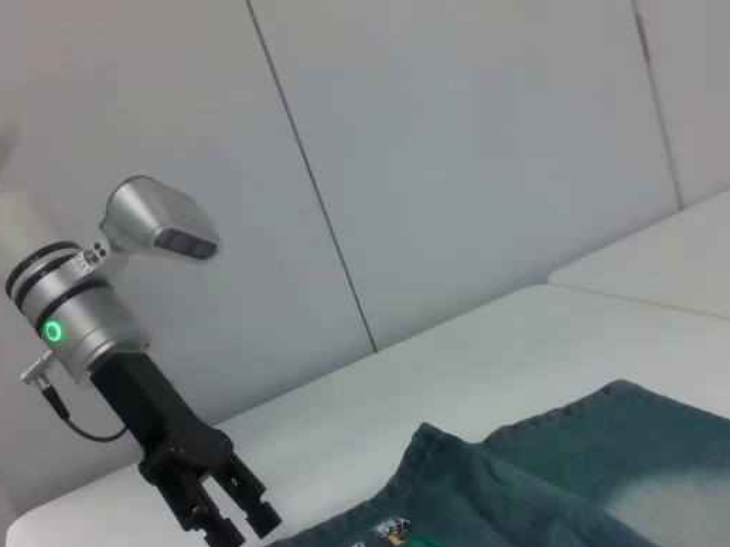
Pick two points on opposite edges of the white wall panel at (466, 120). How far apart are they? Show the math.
Real size ≈ 36.6 cm
Endpoints: (316, 174), (642, 58)
Size in pixels = √((642 − 316)² + (174 − 58)²) = 346 px
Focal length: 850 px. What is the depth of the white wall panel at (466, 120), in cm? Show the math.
Depth = focal length × real size / size in pixels = 850 × 36.6 / 346 = 89.9 cm
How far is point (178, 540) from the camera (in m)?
0.65
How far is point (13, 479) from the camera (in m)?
0.83
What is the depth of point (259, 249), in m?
0.84
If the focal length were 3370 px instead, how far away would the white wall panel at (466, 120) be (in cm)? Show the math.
Depth = focal length × real size / size in pixels = 3370 × 36.6 / 346 = 356.5 cm
